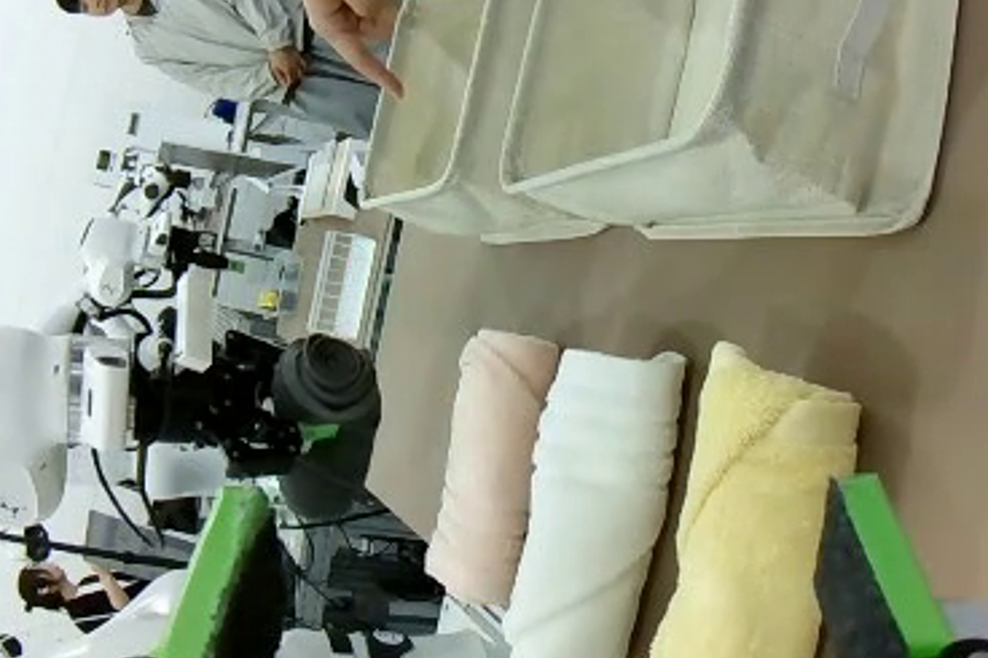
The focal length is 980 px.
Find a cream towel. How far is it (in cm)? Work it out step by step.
Position in the image: (503, 369)
Endpoints: (463, 597), (514, 333)
Size in pixels = √((514 - 463)² + (597 - 333)²) = 269 px
Real size ≈ 21.4 cm
Depth = focal length · real size / size in pixels = 980 · 21.4 / 269 = 78.0 cm
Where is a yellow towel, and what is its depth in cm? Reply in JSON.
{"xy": [736, 637], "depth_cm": 42.2}
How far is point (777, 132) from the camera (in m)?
0.421
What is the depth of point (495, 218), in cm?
78.0
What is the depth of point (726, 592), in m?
0.428
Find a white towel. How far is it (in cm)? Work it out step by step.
Position in the image: (610, 420)
Endpoints: (534, 505), (658, 527)
Size in pixels = √((658 - 534)² + (527 - 505)²) = 126 px
Real size ≈ 7.7 cm
Depth = focal length · real size / size in pixels = 980 · 7.7 / 126 = 59.9 cm
